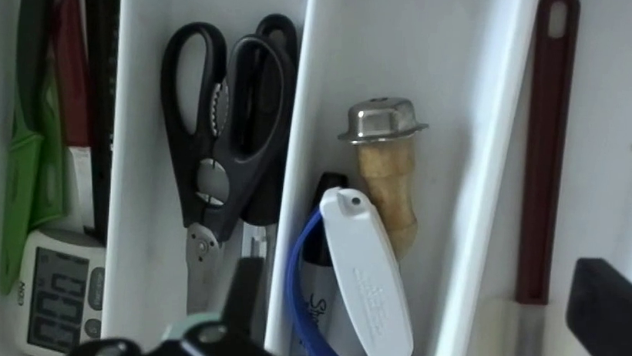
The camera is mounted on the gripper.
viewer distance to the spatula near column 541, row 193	0.304 metres
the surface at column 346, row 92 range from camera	0.311 metres
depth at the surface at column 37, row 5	0.319 metres
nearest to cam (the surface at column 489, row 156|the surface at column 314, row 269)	The surface at column 489, row 156
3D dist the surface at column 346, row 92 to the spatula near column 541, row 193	0.117 metres
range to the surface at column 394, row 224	0.292 metres
